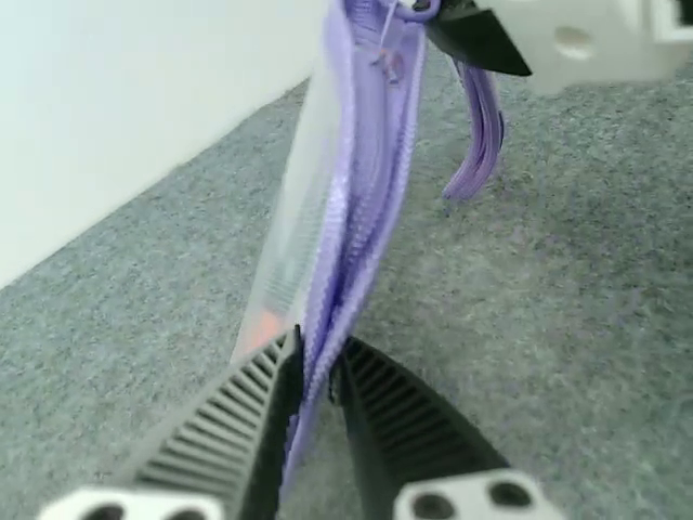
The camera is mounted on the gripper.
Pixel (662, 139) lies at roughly 14.1 in from the camera.
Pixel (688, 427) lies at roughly 9.2 in from the camera.
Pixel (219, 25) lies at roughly 17.1 in from the camera.
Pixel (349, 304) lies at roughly 4.6 in from the camera.
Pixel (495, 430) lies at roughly 9.9 in from the camera.
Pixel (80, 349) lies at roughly 13.5 in from the camera.
